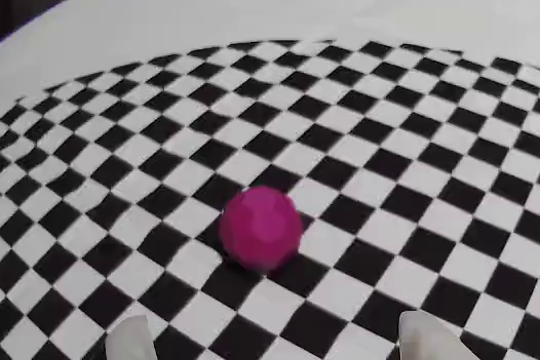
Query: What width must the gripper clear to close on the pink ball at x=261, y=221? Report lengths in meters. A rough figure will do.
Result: 0.03 metres or so.
